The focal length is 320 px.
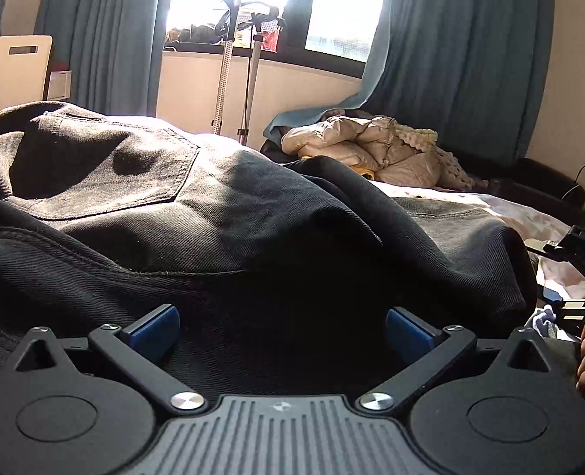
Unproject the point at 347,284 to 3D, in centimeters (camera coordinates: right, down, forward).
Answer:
(3.2, 2.7, 18.3)

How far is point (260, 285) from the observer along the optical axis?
0.556 ft

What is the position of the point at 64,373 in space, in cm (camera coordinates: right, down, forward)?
(-5.5, 3.4, 5.9)

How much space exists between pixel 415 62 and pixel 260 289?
1677 mm

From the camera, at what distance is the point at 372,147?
1.187 metres

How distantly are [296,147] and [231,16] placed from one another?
63.3cm

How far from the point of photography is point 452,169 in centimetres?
129.5

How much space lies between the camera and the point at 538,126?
1.530m

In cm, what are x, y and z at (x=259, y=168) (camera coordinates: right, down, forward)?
(-2.6, -5.5, 25.1)

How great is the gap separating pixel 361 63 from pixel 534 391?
1.800 metres

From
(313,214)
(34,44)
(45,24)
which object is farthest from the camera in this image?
(45,24)

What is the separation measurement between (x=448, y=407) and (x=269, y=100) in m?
1.674

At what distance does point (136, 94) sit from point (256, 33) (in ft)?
2.587

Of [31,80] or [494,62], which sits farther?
[494,62]

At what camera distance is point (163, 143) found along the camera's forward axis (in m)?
0.276

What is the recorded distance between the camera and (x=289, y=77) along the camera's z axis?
59.51 inches

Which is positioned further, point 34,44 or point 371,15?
point 371,15

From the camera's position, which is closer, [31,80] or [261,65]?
[31,80]

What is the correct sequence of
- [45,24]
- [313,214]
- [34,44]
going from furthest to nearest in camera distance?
[45,24]
[34,44]
[313,214]

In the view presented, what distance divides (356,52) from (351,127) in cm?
76.8

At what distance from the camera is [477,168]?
1619 millimetres

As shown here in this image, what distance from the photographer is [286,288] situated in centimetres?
17.3

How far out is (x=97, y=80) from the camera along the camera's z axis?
133.3cm
